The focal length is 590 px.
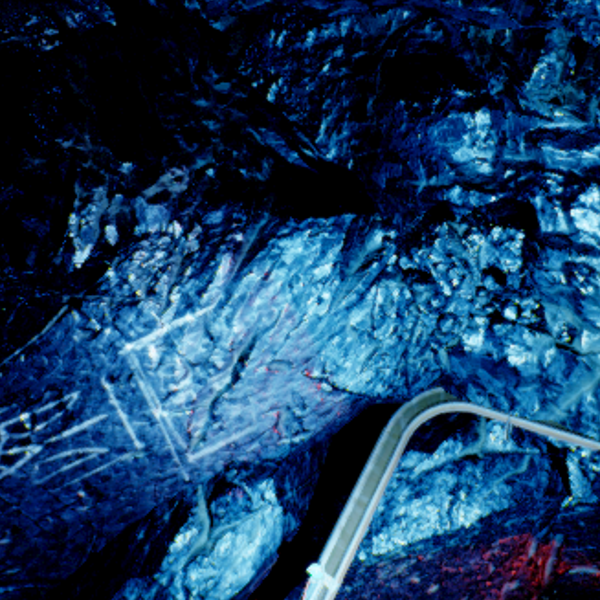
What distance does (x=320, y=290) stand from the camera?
4.50 m

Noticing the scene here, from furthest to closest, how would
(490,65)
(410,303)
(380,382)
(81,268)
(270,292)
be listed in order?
(380,382), (410,303), (270,292), (81,268), (490,65)

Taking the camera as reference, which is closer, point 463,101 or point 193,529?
point 463,101

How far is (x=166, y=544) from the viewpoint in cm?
489

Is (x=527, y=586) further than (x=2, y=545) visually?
Yes

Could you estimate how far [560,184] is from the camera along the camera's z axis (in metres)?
3.70

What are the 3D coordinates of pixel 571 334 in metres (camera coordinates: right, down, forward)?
(2.09, 0.25, 4.44)

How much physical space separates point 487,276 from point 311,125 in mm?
1687

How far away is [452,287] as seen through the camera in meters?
4.48

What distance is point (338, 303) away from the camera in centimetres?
462

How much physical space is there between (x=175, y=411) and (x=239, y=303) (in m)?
0.95

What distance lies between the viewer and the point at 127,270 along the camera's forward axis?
3.88 metres

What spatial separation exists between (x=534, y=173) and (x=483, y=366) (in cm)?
184

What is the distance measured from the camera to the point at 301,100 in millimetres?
4030

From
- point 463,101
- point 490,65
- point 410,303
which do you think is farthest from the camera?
point 410,303

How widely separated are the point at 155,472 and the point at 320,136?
279 cm

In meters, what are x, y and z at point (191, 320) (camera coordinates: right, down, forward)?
(-0.73, 0.11, 4.22)

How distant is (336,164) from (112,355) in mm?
2016

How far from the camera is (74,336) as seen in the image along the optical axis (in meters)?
3.96

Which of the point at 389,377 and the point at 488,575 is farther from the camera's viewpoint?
the point at 488,575

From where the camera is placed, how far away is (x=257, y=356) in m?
4.62

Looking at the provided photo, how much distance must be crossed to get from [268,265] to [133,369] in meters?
1.15

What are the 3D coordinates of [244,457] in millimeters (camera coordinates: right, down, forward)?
(-417, 1232, 5142)
